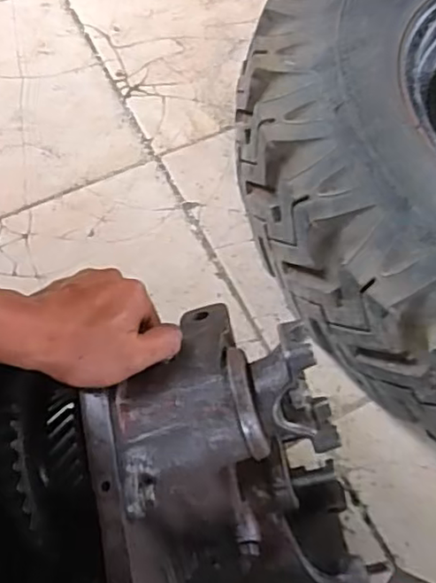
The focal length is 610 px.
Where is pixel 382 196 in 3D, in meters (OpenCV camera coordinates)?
(0.153, -0.090, 0.567)

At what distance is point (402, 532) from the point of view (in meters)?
0.664

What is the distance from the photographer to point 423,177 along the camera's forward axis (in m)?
0.586

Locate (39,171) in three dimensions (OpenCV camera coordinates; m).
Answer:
(-0.242, -0.163, 0.803)

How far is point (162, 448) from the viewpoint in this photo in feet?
1.455

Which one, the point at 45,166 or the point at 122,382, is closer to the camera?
the point at 122,382

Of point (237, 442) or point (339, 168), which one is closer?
point (237, 442)

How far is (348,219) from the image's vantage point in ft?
1.877

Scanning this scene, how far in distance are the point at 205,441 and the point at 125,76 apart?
0.621 meters

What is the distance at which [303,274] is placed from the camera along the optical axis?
0.625 m

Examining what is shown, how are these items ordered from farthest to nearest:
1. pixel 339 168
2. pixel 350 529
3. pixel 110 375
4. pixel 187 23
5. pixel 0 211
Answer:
pixel 187 23 > pixel 0 211 > pixel 350 529 > pixel 339 168 > pixel 110 375

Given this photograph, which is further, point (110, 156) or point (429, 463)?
point (110, 156)

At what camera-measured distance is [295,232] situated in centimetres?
59.8

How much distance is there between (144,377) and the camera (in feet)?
1.536

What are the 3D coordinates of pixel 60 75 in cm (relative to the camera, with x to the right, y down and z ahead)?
(-23.6, -32.3, 86.9)

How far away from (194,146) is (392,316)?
410mm

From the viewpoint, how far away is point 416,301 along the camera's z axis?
546 millimetres

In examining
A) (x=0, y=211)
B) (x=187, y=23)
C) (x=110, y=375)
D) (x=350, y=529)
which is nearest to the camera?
(x=110, y=375)

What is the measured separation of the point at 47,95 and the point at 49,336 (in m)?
0.558

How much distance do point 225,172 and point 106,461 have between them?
47.6 centimetres

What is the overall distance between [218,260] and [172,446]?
1.178 feet

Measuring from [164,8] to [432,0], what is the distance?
423 mm

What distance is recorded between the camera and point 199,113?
85.7 cm
